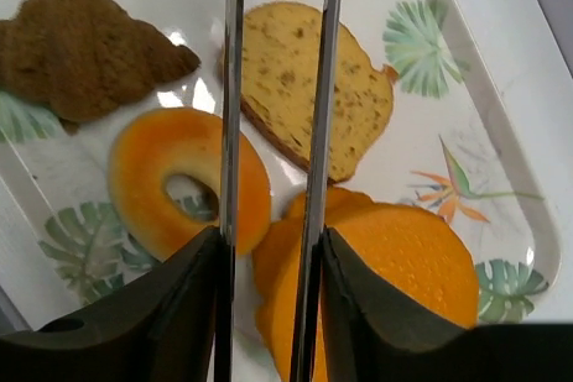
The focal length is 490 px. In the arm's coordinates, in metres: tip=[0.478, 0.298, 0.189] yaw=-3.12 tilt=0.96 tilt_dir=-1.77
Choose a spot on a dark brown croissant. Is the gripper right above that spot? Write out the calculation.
Dark brown croissant: at (68, 51)
Where the gripper would land: (210, 219)
Error right in the picture: about -0.074 m
Error up in the picture: about 0.083 m
Picture right, in the arm's axes = (cos(yaw), sin(yaw)) = (cos(-3.12), sin(-3.12)) = (-1.000, -0.022)
Picture up, in the arm's axes = (-sin(yaw), cos(yaw)) = (0.022, -1.000)
Move = error right * picture right + error up * picture up = -0.074 * (-1.000, -0.022) + 0.083 * (0.022, -1.000) = (0.076, -0.081) m
New position = tip + move = (0.478, 0.298) + (0.076, -0.081) = (0.554, 0.217) m
Distance to move = sqrt(0.076^2 + (-0.081)^2) = 0.111 m
Lined up (within 0.02 m)? 0.111 >= 0.02, so no
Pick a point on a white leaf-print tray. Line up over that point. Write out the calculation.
White leaf-print tray: at (520, 144)
Where the gripper would land: (210, 219)
Error right in the picture: about 0.227 m
Error up in the picture: about 0.054 m
Picture right, in the arm's axes = (cos(yaw), sin(yaw)) = (cos(-3.12), sin(-3.12)) = (-1.000, -0.022)
Picture up, in the arm's axes = (-sin(yaw), cos(yaw)) = (0.022, -1.000)
Move = error right * picture right + error up * picture up = 0.227 * (-1.000, -0.022) + 0.054 * (0.022, -1.000) = (-0.226, -0.059) m
New position = tip + move = (0.478, 0.298) + (-0.226, -0.059) = (0.252, 0.239) m
Distance to move = sqrt((-0.226)^2 + (-0.059)^2) = 0.234 m
Lined up before moving (within 0.02 m)? 0.234 >= 0.02, so no
